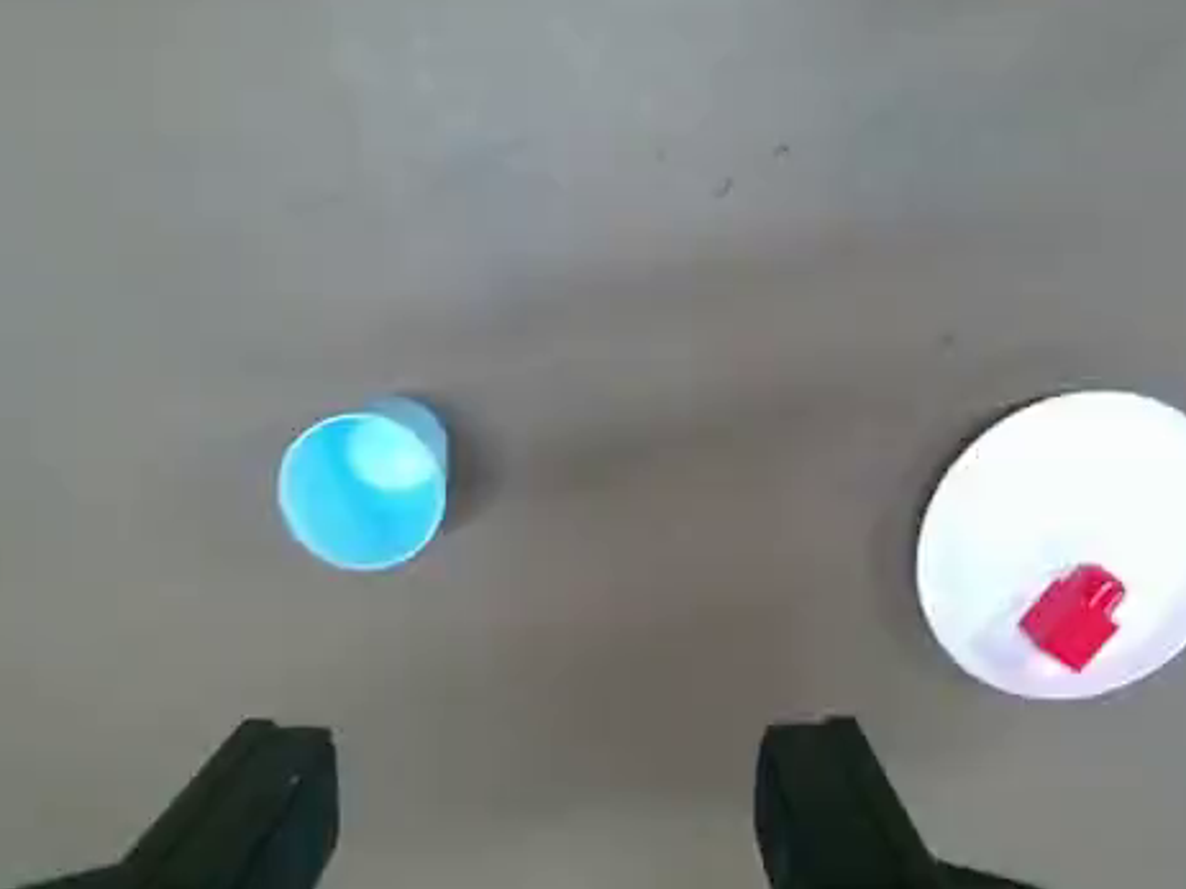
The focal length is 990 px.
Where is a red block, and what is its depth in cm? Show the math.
Pixel: (1074, 613)
Endpoints: (1045, 651), (1112, 573)
Size in the image = √((1112 - 1045)² + (651 - 573)²) = 103 px
Physical size ≈ 5.8 cm
Distance = focal length × physical size / size in the image = 990 × 5.8 / 103 = 55.7 cm
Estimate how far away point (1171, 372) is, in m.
0.542
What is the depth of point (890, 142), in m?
0.506
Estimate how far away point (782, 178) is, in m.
0.509
